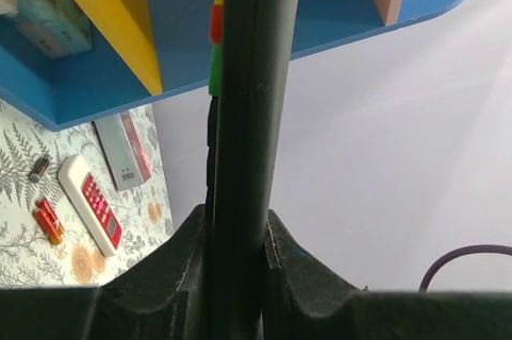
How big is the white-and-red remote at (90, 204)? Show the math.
Physical size ≈ 13.2 cm
Opposite edges: (66, 159), (115, 251)
Apparent size = √((115 - 66)² + (251 - 159)²) = 104 px
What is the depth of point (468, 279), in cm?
76.7
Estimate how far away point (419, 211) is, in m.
0.815
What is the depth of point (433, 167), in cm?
83.3
